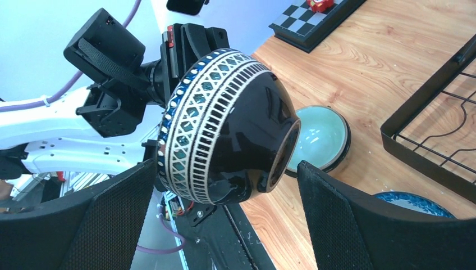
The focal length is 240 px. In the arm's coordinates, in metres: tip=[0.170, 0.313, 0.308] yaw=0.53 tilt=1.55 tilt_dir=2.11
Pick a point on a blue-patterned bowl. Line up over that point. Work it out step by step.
Blue-patterned bowl: at (230, 126)
Spot straight below the gripper: (226, 165)
Error right in the picture ≈ 0.020 m
Error up in the picture ≈ 0.002 m
Picture right, in the arm's axes = (cos(yaw), sin(yaw)) = (cos(0.53), sin(0.53)) = (0.863, 0.506)
Picture up, in the arm's axes = (-sin(yaw), cos(yaw)) = (-0.506, 0.863)
Move = error right · picture right + error up · picture up = 0.020 · (0.863, 0.506) + 0.002 · (-0.506, 0.863) = (0.016, 0.012) m
Goal = tip + move = (0.170, 0.313) + (0.016, 0.012) = (0.186, 0.325) m
Distance to move = √(0.016² + 0.012²) = 0.02000 m
Lined up before the move (within 0.02 m)? 0.02000 ≥ 0.02, so no
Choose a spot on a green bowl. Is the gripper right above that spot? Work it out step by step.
Green bowl: at (323, 145)
Spot straight below the gripper: (226, 165)
Error right in the picture ≈ 0.026 m
Error up in the picture ≈ 0.155 m
Picture right, in the arm's axes = (cos(yaw), sin(yaw)) = (cos(0.53), sin(0.53)) = (0.863, 0.506)
Picture up, in the arm's axes = (-sin(yaw), cos(yaw)) = (-0.506, 0.863)
Move = error right · picture right + error up · picture up = 0.026 · (0.863, 0.506) + 0.155 · (-0.506, 0.863) = (-0.056, 0.147) m
Goal = tip + move = (0.170, 0.313) + (-0.056, 0.147) = (0.114, 0.460) m
Distance to move = √((-0.056)² + 0.147²) = 0.157 m
Lined up (within 0.02 m)? 0.157 ≥ 0.02, so no
